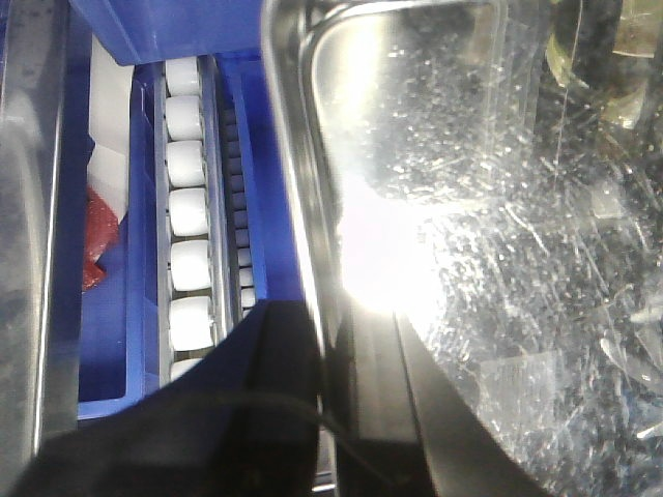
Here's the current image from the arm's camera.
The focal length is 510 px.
How far is the silver tray at (466, 207) from where the picture was taken?
A: 72.8 centimetres
B: 155.7 centimetres
C: 34.0 centimetres
D: 15.9 centimetres
-> D: 15.9 centimetres
i need the depth for the point at (372, 388)
A: 8.5 centimetres
B: 6.0 centimetres
C: 4.2 centimetres
D: 2.9 centimetres
-> A: 8.5 centimetres
What's the distance to the point at (527, 206) from the camera position?
A: 7.8 centimetres
B: 16.3 centimetres
-> B: 16.3 centimetres
Which of the point at (390, 247) or the point at (459, 442) is the shorter distance from the camera?
A: the point at (390, 247)
B: the point at (459, 442)
-> B: the point at (459, 442)
What's the camera depth reading for the point at (471, 400)?
A: 15.6 centimetres
B: 31.9 centimetres
C: 133.1 centimetres
D: 65.2 centimetres
-> A: 15.6 centimetres
